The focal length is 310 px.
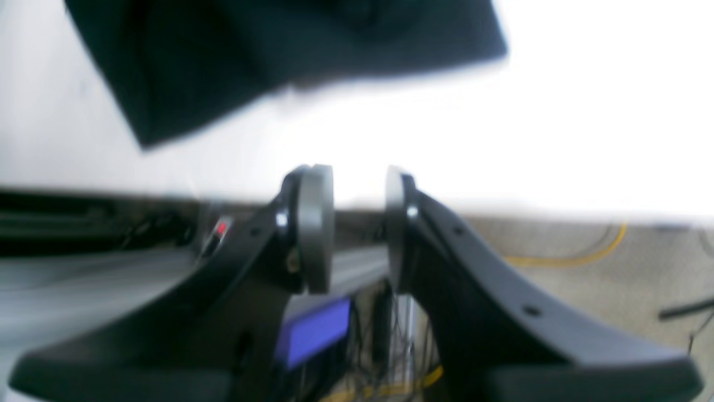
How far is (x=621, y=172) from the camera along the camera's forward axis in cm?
13.1

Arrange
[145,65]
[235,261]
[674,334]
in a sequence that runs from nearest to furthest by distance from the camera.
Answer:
1. [235,261]
2. [145,65]
3. [674,334]

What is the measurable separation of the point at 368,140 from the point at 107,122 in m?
0.248

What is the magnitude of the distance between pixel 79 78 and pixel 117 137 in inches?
3.11

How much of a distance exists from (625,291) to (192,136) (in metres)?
0.883

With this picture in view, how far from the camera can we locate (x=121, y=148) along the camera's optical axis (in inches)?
10.42

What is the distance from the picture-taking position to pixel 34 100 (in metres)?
0.312

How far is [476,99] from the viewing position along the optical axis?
155mm

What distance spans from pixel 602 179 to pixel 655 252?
76.1cm

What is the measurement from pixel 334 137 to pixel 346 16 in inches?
2.82

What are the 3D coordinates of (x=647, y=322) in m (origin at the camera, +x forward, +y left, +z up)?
(0.657, -0.633, -0.264)

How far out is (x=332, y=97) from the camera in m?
0.187

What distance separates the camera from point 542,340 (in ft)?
0.155

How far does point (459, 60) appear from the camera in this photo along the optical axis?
158mm

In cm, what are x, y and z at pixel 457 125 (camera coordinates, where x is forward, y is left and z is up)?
(15.9, -5.2, 3.9)

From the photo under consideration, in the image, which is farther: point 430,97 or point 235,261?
point 430,97

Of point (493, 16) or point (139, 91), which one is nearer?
point (493, 16)

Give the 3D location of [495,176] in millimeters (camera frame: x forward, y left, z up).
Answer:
(151, -68, 12)

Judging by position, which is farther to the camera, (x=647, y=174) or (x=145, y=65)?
(x=145, y=65)

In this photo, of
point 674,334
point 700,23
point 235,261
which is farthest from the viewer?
point 674,334

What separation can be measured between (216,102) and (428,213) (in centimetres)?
20.0

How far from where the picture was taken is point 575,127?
13.8 centimetres

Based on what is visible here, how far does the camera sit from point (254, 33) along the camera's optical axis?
0.207 m
